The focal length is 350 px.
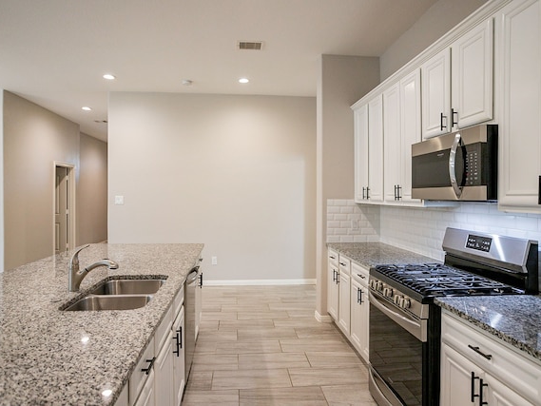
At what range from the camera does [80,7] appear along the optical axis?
291cm

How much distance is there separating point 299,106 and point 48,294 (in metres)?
4.46

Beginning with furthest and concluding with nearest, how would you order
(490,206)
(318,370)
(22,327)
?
(318,370) → (490,206) → (22,327)

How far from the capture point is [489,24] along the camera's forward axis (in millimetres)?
1765

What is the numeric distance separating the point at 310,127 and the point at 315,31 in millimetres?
2215

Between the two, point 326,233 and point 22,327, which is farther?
point 326,233

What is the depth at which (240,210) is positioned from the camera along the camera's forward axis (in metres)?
5.42

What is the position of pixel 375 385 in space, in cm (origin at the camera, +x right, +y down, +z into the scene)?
(69, 120, 228)

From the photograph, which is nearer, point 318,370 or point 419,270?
point 419,270

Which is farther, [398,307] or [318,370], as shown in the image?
[318,370]

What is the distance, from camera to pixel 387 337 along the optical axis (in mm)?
2122

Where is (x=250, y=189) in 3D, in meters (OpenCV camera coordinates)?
(-0.31, -0.21, 5.42)

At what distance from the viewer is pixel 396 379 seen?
197 cm

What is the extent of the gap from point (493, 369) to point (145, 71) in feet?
14.9

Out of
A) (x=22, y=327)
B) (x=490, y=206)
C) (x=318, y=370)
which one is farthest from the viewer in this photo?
(x=318, y=370)

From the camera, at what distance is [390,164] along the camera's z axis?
298 centimetres

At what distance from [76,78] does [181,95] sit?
1373 millimetres

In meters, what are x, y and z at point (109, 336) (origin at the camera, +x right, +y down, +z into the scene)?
(-0.56, 0.47, 1.24)

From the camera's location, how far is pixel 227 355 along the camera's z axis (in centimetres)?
306

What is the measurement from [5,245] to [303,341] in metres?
4.77

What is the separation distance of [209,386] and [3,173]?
15.7 ft

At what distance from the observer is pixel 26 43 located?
141 inches

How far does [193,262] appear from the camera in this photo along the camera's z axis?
265cm
